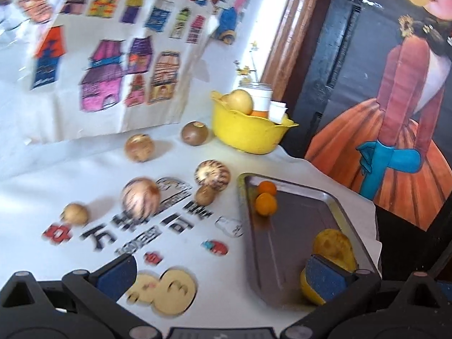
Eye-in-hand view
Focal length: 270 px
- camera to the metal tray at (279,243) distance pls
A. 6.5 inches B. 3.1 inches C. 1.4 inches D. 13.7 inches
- D
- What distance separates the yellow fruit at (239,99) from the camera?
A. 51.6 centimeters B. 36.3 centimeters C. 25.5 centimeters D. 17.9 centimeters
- A
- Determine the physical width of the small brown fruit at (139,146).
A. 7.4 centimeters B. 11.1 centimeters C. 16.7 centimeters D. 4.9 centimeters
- D
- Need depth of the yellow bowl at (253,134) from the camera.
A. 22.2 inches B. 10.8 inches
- A
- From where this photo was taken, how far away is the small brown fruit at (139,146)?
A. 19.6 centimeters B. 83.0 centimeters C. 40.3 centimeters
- C
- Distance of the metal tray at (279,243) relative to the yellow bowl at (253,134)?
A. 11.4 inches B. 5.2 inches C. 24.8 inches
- A
